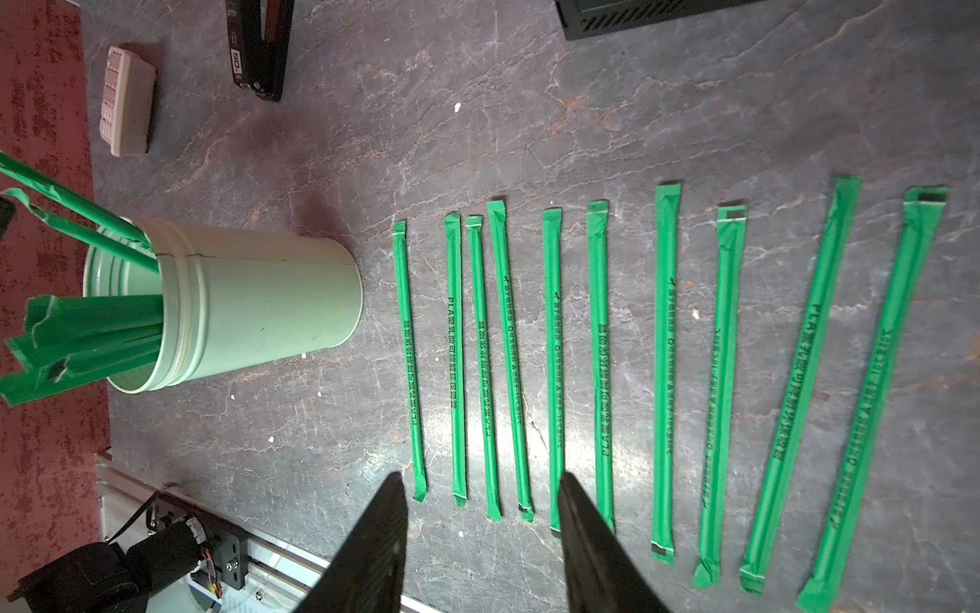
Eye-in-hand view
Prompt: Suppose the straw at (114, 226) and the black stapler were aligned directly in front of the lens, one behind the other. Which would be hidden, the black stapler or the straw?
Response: the black stapler

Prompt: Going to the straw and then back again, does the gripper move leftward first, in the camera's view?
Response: yes

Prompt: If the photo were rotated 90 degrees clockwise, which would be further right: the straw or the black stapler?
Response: the black stapler

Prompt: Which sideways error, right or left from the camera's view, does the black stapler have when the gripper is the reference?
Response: left

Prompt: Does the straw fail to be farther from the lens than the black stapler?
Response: yes

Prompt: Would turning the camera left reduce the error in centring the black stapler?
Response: yes

